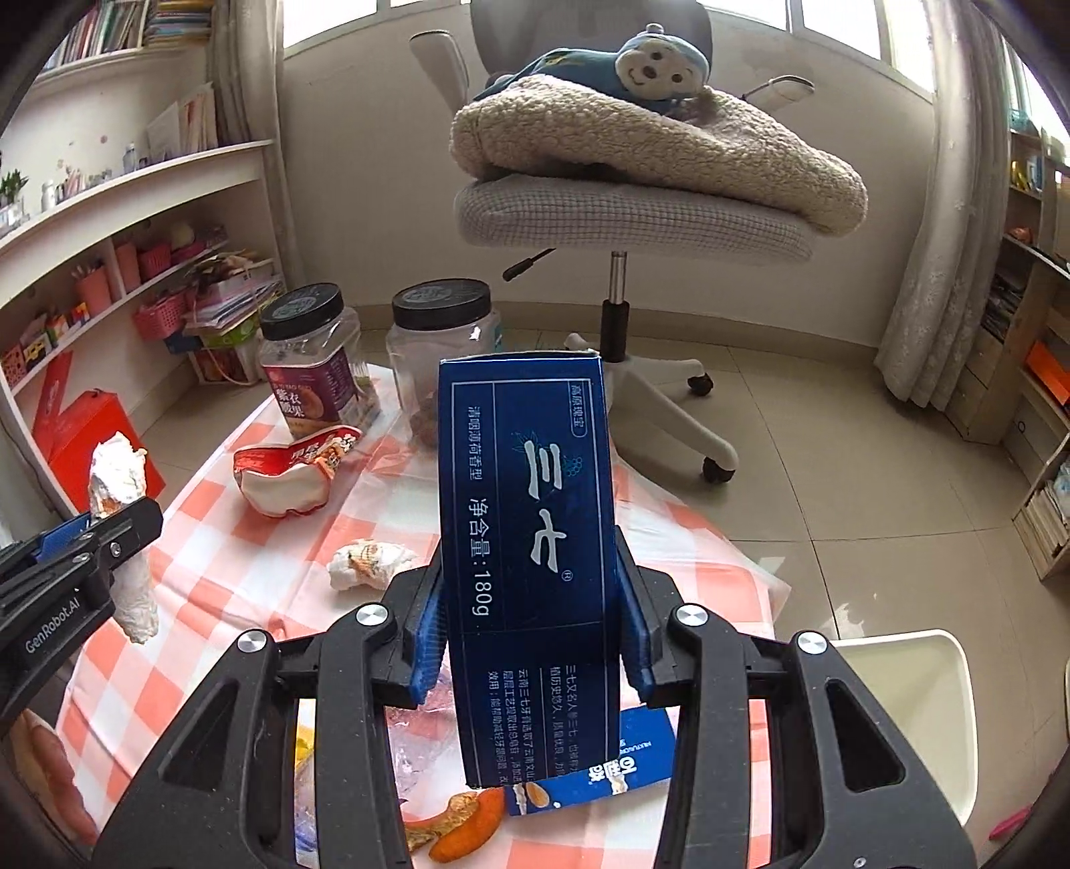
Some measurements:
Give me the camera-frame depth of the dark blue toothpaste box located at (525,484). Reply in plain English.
Roughly 9.5 centimeters.

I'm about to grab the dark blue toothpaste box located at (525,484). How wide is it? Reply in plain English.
Close to 4.1 centimeters.

